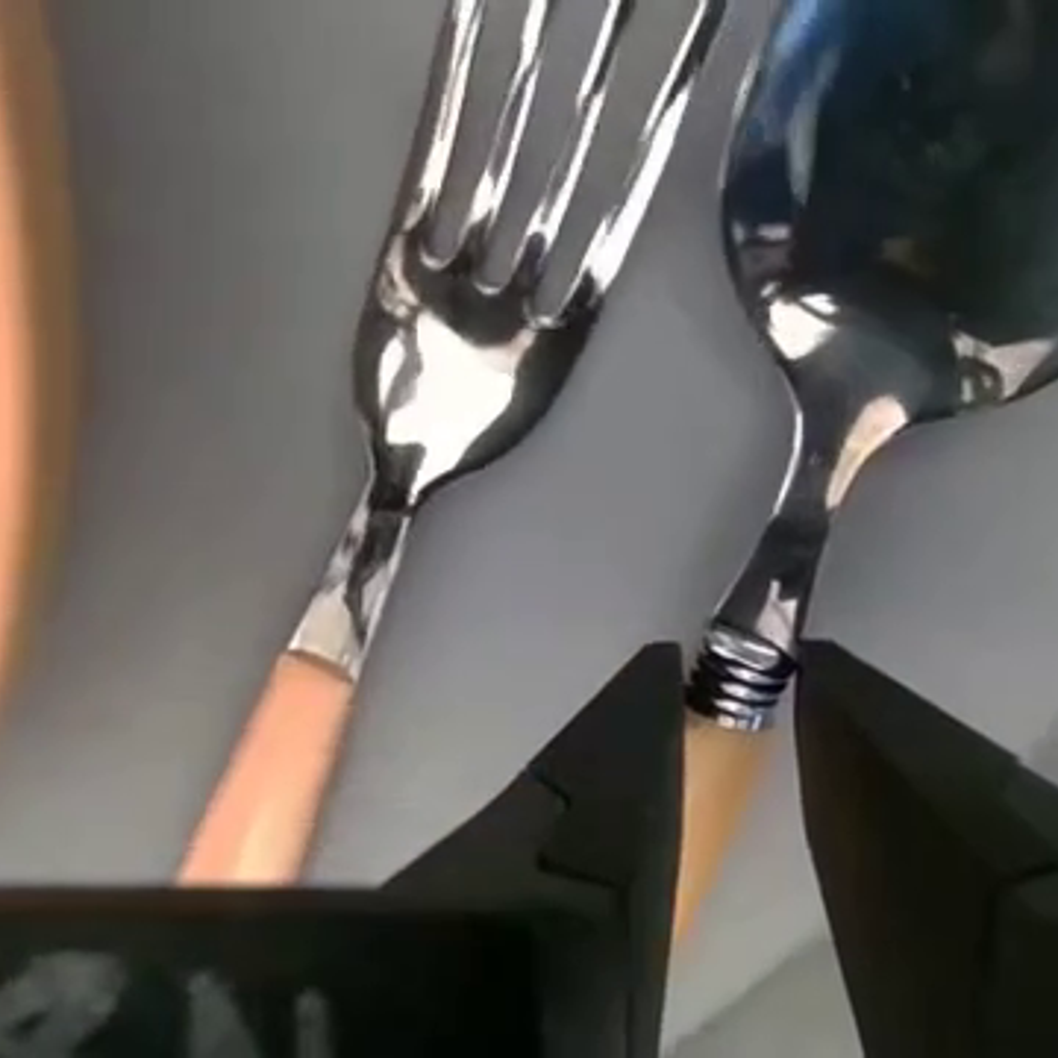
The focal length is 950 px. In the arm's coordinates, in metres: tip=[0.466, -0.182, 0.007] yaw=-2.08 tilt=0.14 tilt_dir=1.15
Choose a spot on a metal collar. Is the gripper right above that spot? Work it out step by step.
Metal collar: pixel (739, 677)
Where the gripper would land: (742, 693)
Error right in the picture ≈ 0.000 m
Error up in the picture ≈ 0.004 m
Picture right, in the arm's axes = (cos(yaw), sin(yaw)) = (cos(-2.08), sin(-2.08)) = (-0.487, -0.873)
Picture up, in the arm's axes = (-sin(yaw), cos(yaw)) = (0.873, -0.487)
Move = error right × picture right + error up × picture up = 0.000 × (-0.487, -0.873) + 0.004 × (0.873, -0.487) = (0.003, -0.002) m
New position = tip + move = (0.466, -0.182) + (0.003, -0.002) = (0.469, -0.184) m
Distance to move = √(0.003² + (-0.002)²) = 0.004 m
Lined up (within 0.02 m)? 0.004 < 0.02, so yes
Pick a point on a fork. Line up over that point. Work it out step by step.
Fork: pixel (448, 324)
Where the gripper would land: (742, 693)
Error right in the picture ≈ -0.031 m
Error up in the picture ≈ 0.041 m
Picture right, in the arm's axes = (cos(yaw), sin(yaw)) = (cos(-2.08), sin(-2.08)) = (-0.487, -0.873)
Picture up, in the arm's axes = (-sin(yaw), cos(yaw)) = (0.873, -0.487)
Move = error right × picture right + error up × picture up = -0.031 × (-0.487, -0.873) + 0.041 × (0.873, -0.487) = (0.051, 0.007) m
New position = tip + move = (0.466, -0.182) + (0.051, 0.007) = (0.517, -0.175) m
Distance to move = √(0.051² + 0.007²) = 0.051 m
Lined up already (within 0.02 m)? 0.051 ≥ 0.02, so no
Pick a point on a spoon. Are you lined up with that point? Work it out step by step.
Spoon: pixel (1003, 177)
Where the gripper would land: (742, 693)
Error right in the picture ≈ 0.020 m
Error up in the picture ≈ 0.056 m
Picture right, in the arm's axes = (cos(yaw), sin(yaw)) = (cos(-2.08), sin(-2.08)) = (-0.487, -0.873)
Picture up, in the arm's axes = (-sin(yaw), cos(yaw)) = (0.873, -0.487)
Move = error right × picture right + error up × picture up = 0.020 × (-0.487, -0.873) + 0.056 × (0.873, -0.487) = (0.039, -0.045) m
New position = tip + move = (0.466, -0.182) + (0.039, -0.045) = (0.505, -0.227) m
Distance to move = √(0.039² + (-0.045)²) = 0.060 m
Lined up (within 0.02 m)? 0.060 ≥ 0.02, so no
